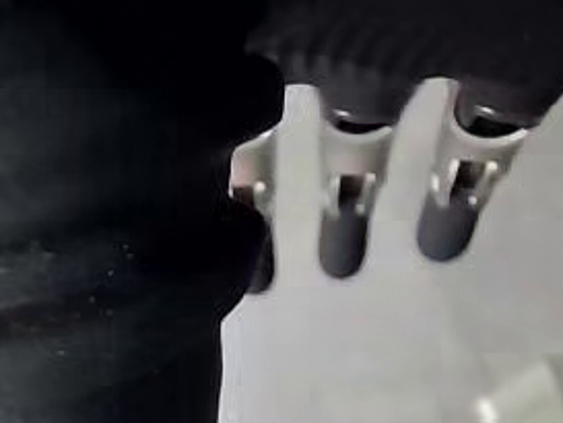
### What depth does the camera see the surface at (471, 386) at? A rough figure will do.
22 in

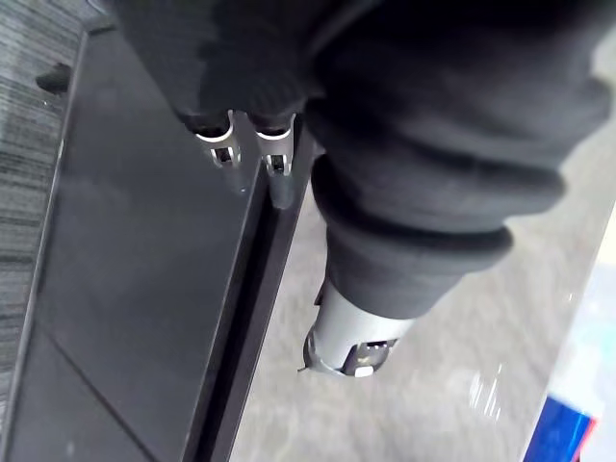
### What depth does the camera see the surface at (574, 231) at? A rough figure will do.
6 in

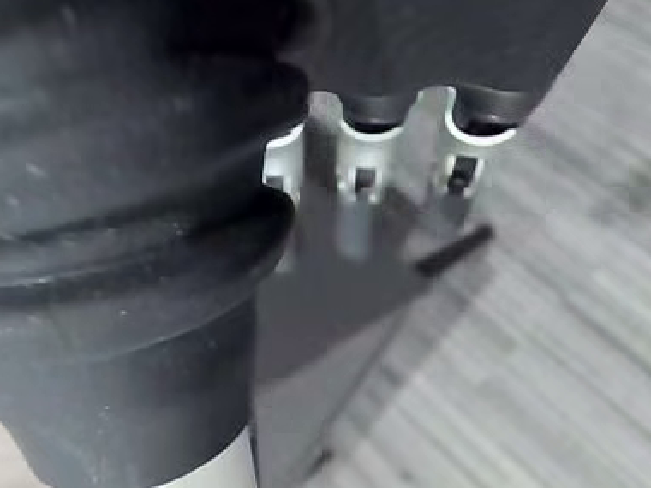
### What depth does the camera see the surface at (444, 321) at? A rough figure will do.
33 in

